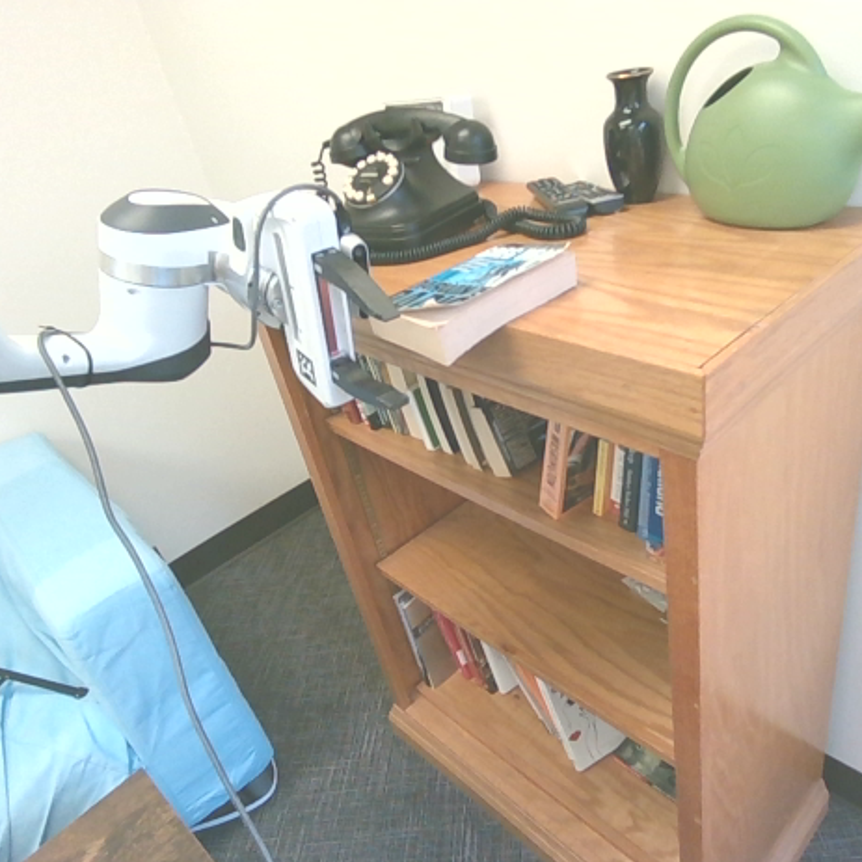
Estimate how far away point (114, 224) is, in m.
0.646
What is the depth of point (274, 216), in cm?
61.1
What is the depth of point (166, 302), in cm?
68.2
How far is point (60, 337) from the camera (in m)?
0.660
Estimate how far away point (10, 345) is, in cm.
58.1
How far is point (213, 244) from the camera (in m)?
0.693
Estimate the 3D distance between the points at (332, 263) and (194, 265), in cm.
16.4
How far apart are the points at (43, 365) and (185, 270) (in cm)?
14.5
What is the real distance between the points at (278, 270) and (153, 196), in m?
0.139
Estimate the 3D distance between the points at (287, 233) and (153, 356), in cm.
19.8
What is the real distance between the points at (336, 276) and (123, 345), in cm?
23.9
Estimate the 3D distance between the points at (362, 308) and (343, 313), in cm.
9.0
